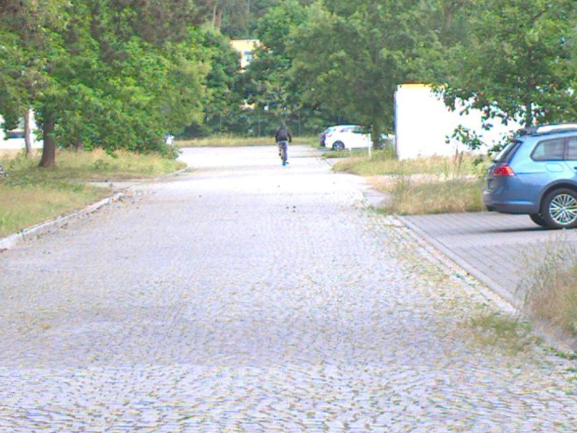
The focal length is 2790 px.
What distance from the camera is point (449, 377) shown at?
17305mm

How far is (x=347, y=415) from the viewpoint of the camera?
14904 millimetres

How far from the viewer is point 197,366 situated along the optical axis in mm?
17957

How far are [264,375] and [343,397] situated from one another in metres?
1.34

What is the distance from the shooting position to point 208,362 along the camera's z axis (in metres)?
18.3

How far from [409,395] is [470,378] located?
1.08 metres

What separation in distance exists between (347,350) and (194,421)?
481 cm

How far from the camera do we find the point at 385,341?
2021 cm

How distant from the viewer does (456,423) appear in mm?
14845

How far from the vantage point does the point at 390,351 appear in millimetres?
19109

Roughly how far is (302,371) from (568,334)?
4325mm

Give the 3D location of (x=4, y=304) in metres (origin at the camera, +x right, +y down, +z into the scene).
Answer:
(-2.62, 0.81, 25.69)

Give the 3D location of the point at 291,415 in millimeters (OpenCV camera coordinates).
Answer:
(16, 1055, 14917)

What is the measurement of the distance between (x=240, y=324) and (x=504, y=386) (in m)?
5.07

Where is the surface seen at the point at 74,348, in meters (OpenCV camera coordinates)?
(-1.51, 0.92, 19.69)

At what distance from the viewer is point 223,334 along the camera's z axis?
2065 cm

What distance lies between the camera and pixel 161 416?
48.7 ft
